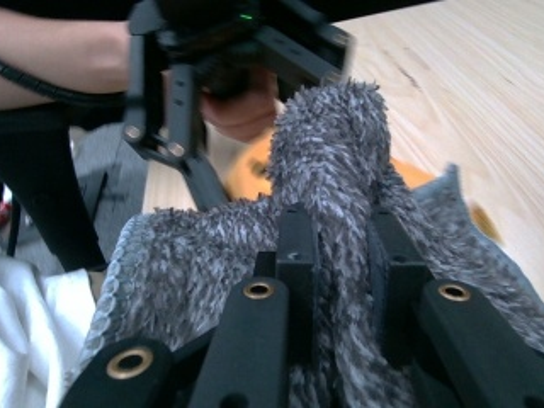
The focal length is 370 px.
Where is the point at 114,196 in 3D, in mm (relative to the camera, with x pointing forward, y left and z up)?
(1436, 590, 29)

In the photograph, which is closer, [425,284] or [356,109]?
[425,284]

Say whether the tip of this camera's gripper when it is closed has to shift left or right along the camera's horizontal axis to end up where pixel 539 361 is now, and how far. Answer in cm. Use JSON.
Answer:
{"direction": "right", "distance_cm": 2.2}

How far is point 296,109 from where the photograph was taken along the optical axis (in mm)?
157

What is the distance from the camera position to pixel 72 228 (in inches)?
18.84

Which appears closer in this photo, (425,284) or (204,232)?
(425,284)

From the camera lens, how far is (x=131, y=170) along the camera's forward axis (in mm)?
1538

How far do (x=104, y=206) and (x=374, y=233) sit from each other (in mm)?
1463

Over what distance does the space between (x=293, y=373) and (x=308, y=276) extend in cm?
2.1

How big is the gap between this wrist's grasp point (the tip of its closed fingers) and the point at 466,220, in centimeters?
4.8

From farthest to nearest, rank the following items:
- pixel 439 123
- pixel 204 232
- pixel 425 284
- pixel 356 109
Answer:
pixel 439 123 > pixel 356 109 > pixel 204 232 > pixel 425 284

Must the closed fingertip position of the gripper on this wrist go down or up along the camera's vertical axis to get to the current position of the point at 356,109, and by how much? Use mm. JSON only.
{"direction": "up", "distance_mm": 46}

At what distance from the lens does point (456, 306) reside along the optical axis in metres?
0.06

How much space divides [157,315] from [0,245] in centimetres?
144.4

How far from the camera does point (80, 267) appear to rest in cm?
51.4

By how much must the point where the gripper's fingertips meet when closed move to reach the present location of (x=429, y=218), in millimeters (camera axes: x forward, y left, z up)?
(0, -32, 2)

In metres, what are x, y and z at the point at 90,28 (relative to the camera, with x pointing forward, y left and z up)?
(0.290, 0.137, 0.134)

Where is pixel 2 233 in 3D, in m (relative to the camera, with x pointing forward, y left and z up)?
(1.300, 0.903, -0.100)

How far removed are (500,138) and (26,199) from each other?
1.618ft

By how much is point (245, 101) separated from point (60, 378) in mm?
229

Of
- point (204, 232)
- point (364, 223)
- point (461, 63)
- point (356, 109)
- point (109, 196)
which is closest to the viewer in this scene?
point (364, 223)

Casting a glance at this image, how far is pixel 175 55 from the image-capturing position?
0.18 metres

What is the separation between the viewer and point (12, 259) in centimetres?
38.4

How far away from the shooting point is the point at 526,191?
24.1cm

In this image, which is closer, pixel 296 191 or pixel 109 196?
pixel 296 191

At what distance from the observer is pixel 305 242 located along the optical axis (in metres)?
0.08

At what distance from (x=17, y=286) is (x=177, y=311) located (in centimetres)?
30.8
